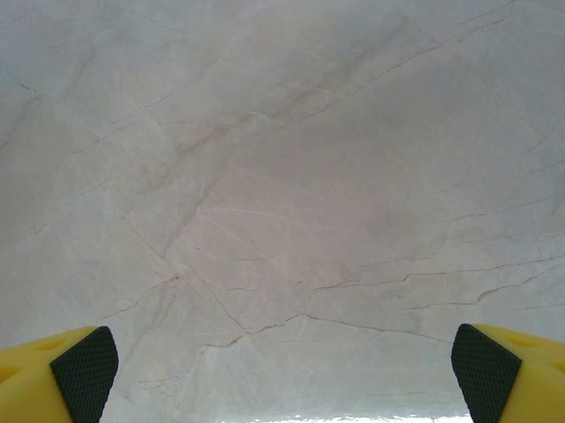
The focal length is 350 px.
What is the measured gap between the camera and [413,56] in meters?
0.18

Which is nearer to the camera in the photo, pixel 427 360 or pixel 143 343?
pixel 427 360

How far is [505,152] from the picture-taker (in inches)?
6.66

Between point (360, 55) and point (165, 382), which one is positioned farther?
point (165, 382)

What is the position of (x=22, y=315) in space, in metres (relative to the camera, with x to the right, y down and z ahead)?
(-0.194, 0.078, 0.261)

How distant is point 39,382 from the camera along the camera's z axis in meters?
0.07

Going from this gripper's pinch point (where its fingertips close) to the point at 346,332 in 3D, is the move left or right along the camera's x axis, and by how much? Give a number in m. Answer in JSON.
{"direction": "right", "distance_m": 0.036}

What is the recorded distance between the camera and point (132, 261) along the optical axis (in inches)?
9.15

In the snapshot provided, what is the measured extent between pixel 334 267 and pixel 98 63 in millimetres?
220

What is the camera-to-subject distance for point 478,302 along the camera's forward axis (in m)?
0.17

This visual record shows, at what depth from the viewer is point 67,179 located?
9.97 inches

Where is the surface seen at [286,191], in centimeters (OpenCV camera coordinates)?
(0.5, -1.2, 20.2)

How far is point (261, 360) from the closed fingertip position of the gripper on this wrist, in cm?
12.1

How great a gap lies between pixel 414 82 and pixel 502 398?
15.7 centimetres

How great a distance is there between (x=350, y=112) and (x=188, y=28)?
12.4 centimetres

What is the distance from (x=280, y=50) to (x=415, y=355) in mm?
187

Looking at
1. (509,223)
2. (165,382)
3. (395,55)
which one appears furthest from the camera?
(165,382)

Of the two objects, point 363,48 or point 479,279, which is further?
point 363,48

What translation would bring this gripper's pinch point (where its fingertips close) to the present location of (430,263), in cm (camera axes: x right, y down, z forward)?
(7.6, -0.9, 8.4)

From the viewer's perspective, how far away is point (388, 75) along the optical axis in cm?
18.8

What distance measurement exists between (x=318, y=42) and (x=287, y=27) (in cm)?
2.2

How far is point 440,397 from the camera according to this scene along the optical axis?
17.3cm

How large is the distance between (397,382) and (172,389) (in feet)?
0.45

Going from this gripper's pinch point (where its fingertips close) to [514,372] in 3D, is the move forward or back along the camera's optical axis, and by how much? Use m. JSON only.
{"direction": "back", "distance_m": 0.023}

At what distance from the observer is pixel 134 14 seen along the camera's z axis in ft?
0.79

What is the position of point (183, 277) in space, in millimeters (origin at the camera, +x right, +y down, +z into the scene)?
(-60, 41, 220)

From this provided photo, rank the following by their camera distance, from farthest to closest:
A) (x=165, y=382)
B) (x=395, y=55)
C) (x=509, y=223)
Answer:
(x=165, y=382) > (x=395, y=55) > (x=509, y=223)
